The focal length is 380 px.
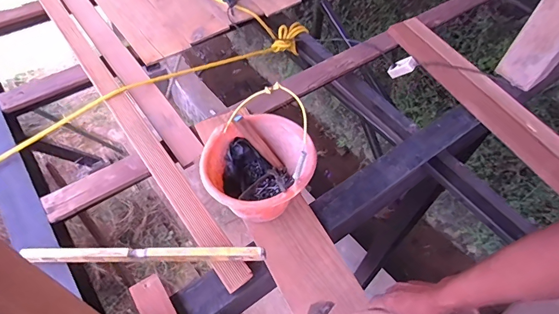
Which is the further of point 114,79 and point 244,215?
point 114,79

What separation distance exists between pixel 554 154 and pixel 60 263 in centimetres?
146.8

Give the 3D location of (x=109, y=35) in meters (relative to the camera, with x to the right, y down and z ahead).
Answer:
(-0.658, -0.470, 1.457)

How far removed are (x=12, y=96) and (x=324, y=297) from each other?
1.231 metres

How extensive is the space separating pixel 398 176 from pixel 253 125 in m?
0.479

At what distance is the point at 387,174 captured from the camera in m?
1.168

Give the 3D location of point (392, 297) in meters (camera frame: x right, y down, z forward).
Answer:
(0.180, 0.225, 0.601)

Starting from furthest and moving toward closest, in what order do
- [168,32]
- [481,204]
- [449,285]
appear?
[168,32]
[481,204]
[449,285]

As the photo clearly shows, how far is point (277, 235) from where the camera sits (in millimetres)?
1010

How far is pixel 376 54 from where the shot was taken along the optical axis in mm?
1494

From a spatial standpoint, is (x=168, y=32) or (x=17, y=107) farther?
(x=168, y=32)

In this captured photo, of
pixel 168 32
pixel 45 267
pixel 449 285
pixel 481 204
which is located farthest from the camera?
pixel 168 32

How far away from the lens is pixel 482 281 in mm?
482

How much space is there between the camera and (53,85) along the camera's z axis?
1344mm

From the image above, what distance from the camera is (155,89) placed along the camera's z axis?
1.264 m

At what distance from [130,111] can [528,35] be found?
1353mm

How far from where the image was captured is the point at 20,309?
0.421 metres

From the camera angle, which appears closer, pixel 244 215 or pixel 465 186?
pixel 244 215

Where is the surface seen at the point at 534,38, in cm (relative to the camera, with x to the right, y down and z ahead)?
(87.4, -40.7, 129.2)

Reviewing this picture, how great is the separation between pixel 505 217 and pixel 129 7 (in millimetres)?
1611

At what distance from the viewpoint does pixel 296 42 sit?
1665mm

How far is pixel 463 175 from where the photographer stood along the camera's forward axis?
1264 mm

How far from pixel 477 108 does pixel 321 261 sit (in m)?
0.834
